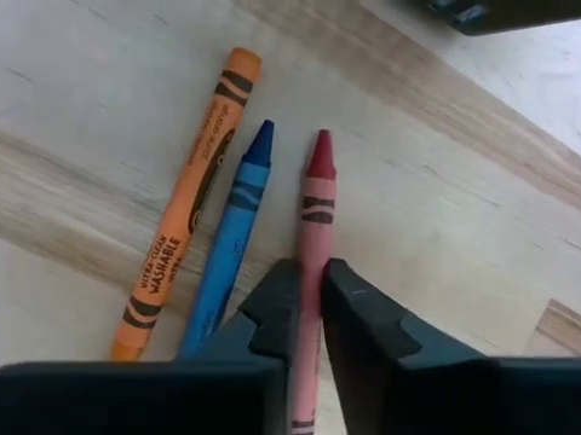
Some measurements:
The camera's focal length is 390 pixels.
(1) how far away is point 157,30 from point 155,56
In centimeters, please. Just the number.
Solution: 0.7
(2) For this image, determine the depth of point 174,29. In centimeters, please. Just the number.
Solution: 10.1
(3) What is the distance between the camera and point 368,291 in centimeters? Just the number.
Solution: 8.5
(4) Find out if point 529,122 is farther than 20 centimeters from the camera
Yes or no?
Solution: no
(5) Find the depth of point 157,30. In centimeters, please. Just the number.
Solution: 10.0
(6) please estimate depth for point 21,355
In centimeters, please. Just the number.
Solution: 10.0
